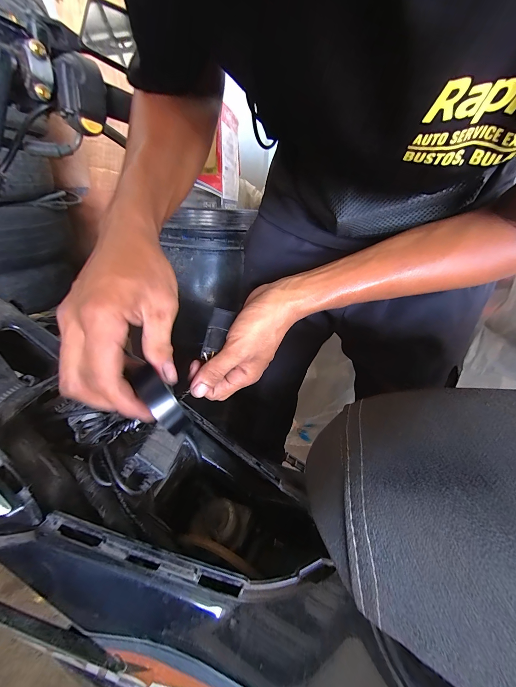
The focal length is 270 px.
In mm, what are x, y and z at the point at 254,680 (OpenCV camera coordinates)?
(-2, 209, 167)

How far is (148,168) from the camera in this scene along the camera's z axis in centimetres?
25.6

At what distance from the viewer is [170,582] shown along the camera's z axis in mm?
188

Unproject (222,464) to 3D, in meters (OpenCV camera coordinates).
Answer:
(-0.042, 0.144, 0.321)

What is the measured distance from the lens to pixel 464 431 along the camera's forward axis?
13.3 cm

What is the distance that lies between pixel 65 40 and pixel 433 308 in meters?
0.58

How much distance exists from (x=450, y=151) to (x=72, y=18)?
1.55m

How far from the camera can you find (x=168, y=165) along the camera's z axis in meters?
0.27

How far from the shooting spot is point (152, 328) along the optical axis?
0.22 m

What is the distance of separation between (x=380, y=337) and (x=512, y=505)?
0.31 metres

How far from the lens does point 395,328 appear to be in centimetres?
38.3

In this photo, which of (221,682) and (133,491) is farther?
(133,491)

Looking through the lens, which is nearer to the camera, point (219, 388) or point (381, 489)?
point (381, 489)

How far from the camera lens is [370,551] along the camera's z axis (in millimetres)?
119

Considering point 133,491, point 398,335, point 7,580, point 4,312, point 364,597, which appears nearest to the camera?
point 364,597

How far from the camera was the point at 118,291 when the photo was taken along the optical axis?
193 mm

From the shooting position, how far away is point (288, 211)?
0.40 meters

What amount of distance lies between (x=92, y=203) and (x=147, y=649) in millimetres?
1547

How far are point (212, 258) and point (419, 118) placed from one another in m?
0.54

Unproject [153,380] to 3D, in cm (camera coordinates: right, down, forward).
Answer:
(-8.6, 3.1, 22.3)

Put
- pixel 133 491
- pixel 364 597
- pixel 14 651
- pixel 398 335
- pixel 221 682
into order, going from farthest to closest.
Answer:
pixel 14 651 → pixel 398 335 → pixel 133 491 → pixel 221 682 → pixel 364 597

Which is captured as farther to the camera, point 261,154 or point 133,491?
point 261,154

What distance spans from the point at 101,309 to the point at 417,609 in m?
0.23
